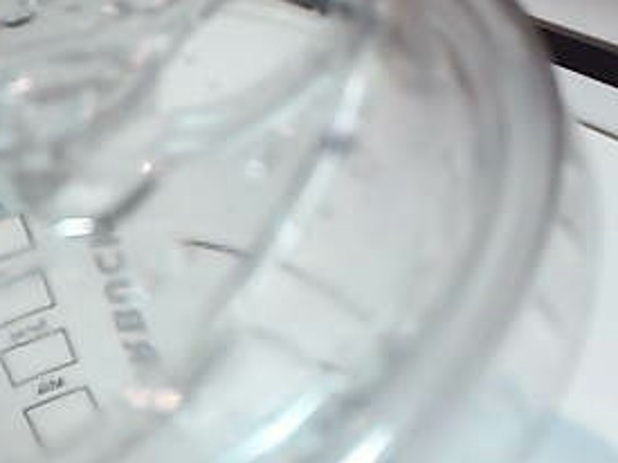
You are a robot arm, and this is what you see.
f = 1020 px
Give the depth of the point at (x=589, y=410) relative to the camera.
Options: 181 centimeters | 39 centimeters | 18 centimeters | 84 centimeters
18 centimeters
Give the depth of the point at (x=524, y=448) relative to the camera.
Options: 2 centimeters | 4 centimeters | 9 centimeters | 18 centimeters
18 centimeters
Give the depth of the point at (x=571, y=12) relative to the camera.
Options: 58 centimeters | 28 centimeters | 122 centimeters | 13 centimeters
28 centimeters
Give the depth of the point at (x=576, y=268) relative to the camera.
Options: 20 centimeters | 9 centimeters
20 centimeters
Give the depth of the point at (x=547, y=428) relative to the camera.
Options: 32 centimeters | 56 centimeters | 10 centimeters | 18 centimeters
18 centimeters
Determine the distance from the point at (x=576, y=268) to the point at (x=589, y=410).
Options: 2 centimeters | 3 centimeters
3 centimeters
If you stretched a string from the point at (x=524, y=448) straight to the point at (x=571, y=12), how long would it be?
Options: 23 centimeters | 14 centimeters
14 centimeters
